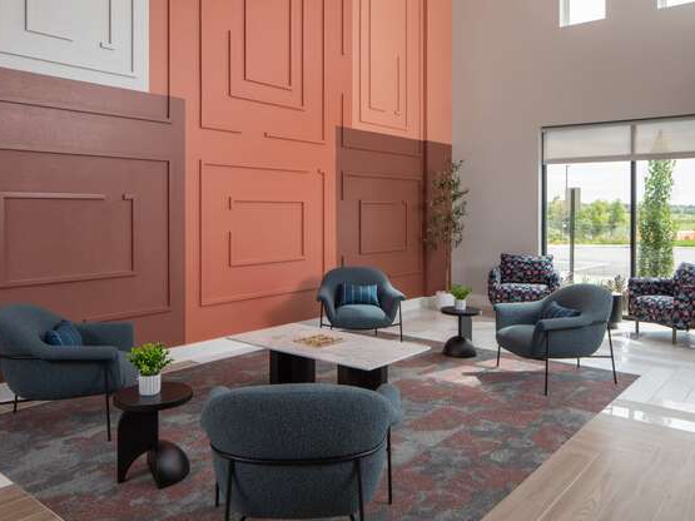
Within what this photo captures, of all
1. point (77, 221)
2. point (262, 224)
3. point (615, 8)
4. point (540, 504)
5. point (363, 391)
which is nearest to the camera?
point (363, 391)

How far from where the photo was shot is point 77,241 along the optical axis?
4844 millimetres

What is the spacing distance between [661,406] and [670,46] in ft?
15.8

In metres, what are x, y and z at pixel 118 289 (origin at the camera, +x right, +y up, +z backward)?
(-1.93, -0.25, -5.15)

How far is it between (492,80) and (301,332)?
546cm

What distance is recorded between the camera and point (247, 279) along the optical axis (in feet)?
20.6

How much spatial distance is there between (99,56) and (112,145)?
0.70 metres

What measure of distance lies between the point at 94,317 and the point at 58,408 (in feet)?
2.82

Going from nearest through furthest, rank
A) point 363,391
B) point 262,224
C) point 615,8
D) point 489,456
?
point 363,391 < point 489,456 < point 262,224 < point 615,8

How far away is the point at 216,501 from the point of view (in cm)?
287

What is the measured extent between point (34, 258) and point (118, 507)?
2417 mm

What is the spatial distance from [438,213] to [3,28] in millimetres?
5874

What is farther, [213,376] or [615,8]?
[615,8]

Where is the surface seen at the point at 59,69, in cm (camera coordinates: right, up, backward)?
(-220, 146, -470)

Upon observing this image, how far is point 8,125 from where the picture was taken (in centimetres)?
444

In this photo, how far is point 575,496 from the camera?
2998mm

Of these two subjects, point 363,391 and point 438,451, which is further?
point 438,451

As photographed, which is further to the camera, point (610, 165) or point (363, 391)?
point (610, 165)

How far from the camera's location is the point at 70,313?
4.86m

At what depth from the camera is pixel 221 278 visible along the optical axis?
236 inches

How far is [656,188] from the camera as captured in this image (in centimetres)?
750

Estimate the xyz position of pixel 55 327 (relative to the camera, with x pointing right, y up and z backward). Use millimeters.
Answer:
(-2002, -460, -4216)

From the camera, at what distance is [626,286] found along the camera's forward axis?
7.72 metres
